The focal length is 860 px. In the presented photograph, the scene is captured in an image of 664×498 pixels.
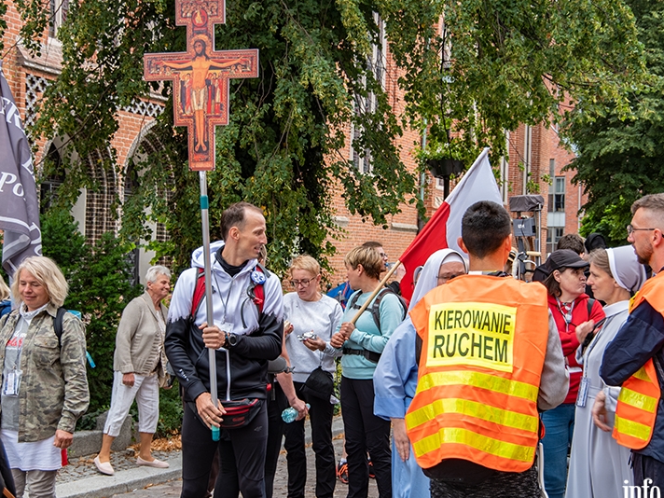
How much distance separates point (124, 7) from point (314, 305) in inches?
223

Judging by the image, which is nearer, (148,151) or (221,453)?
(221,453)

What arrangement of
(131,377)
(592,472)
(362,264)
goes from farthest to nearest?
1. (131,377)
2. (362,264)
3. (592,472)

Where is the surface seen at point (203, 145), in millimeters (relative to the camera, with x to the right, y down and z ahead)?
(-852, -685, 5765)

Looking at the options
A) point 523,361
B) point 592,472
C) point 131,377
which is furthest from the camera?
point 131,377

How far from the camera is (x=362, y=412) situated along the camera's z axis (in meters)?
6.75

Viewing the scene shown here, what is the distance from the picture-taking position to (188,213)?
422 inches

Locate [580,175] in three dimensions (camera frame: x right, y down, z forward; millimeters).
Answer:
(8559, -2521, 29583)

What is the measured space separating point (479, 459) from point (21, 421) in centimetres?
315

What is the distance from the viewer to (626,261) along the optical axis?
495 centimetres

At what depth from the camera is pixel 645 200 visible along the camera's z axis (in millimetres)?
4451

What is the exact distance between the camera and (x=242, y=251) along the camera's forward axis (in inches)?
202

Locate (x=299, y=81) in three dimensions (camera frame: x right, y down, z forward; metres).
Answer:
(-0.36, -1.87, 9.68)

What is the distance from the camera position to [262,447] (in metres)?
5.08

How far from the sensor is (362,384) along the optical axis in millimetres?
6711

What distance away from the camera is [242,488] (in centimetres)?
499

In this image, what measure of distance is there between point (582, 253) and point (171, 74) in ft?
14.1

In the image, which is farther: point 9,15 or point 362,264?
point 9,15

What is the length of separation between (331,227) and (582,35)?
4114 mm

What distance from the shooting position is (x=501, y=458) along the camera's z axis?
3496 mm

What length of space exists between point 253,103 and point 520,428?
755 cm

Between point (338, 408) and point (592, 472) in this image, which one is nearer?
point (592, 472)

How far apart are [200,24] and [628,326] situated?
3407mm
